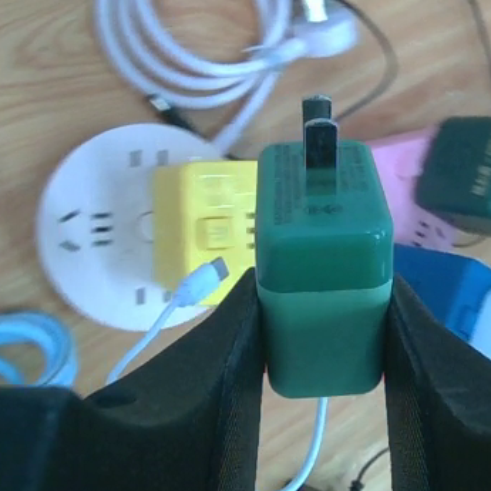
Is the green plug at column 322, row 226's width under 0.4 inches?
(1) No
(2) Yes
(1)
